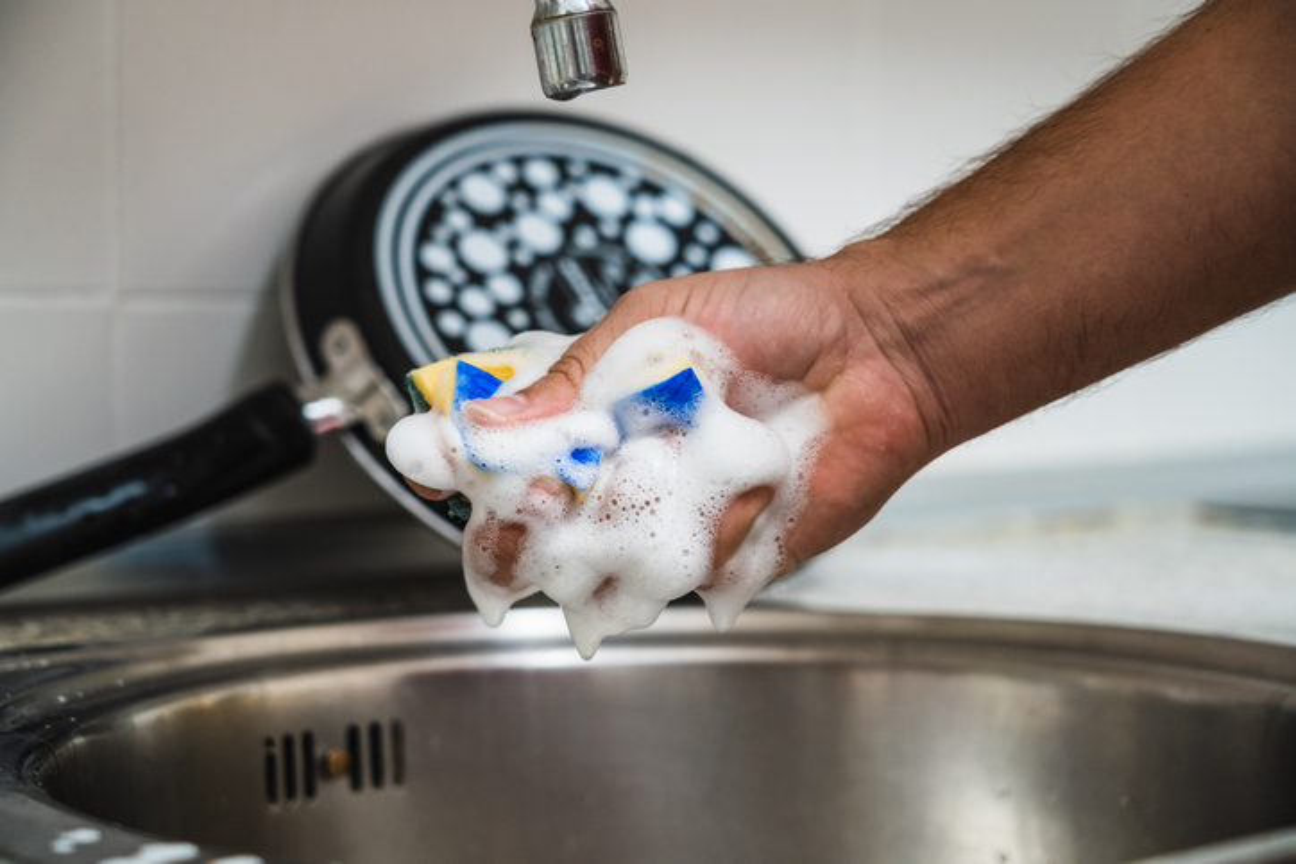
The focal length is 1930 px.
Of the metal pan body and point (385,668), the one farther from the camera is the metal pan body.
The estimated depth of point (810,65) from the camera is 41.5 in.
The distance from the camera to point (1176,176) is 22.9 in.
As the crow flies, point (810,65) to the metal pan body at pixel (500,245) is 11.4 in.
